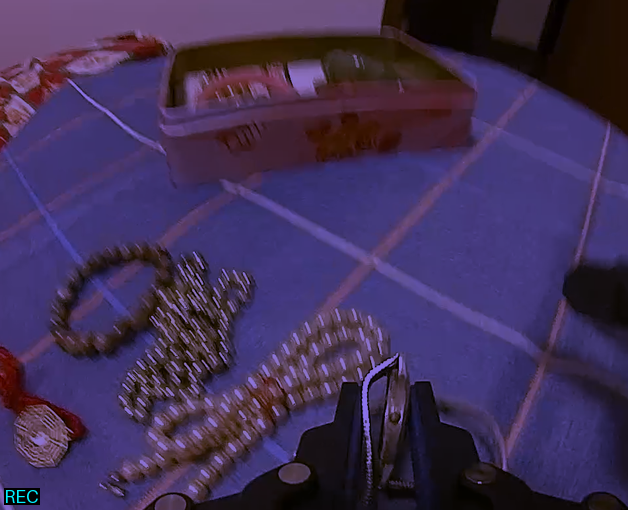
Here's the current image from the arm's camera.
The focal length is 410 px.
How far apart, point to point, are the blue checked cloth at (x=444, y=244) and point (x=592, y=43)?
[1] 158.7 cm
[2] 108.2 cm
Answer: 1
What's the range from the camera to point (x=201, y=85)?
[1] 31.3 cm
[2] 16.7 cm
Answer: 1
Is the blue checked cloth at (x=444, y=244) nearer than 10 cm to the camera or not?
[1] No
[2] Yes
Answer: 1
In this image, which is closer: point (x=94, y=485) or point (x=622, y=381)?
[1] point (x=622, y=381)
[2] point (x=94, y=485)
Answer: 2
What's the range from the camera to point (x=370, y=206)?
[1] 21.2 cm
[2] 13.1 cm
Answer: 1
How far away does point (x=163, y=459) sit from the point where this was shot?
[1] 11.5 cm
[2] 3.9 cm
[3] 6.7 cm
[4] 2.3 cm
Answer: 1
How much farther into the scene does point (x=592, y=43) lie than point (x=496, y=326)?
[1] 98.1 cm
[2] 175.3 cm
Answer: 1
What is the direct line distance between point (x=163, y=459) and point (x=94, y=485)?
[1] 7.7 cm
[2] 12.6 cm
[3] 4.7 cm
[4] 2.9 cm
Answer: 4
